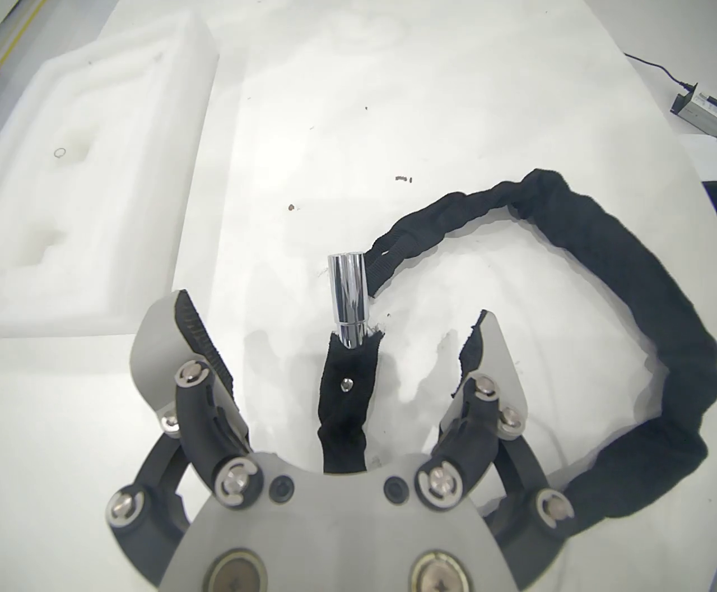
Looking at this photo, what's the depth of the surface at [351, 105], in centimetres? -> 21.8cm
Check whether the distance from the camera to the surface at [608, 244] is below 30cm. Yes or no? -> yes
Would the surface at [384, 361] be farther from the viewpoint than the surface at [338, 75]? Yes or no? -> no
